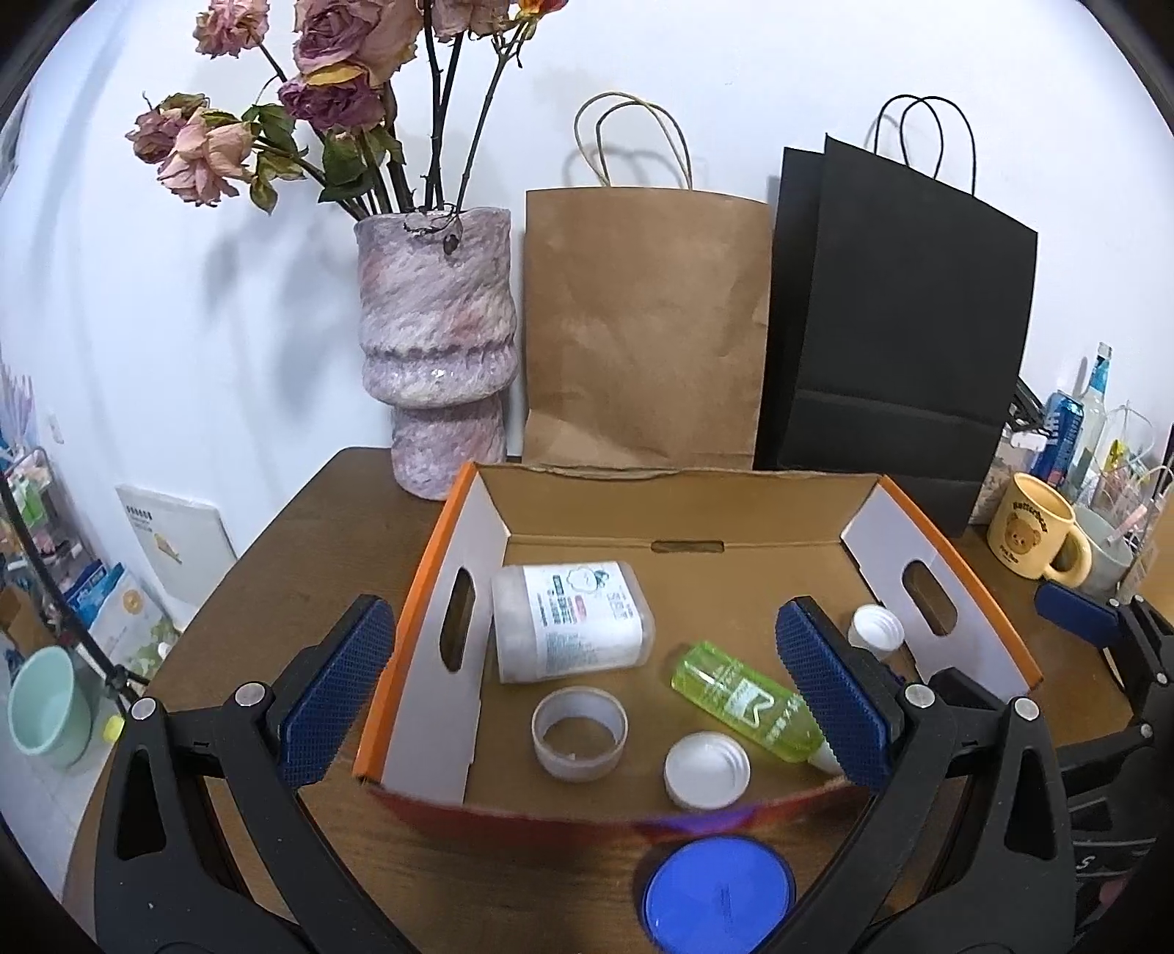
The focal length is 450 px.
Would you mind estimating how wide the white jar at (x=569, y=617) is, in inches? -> 3.2
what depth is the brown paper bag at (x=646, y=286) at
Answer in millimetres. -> 330
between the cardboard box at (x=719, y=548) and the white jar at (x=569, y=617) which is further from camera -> cardboard box
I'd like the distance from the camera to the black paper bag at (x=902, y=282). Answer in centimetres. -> 26.1
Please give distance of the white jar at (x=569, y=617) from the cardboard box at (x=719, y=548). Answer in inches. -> 6.4
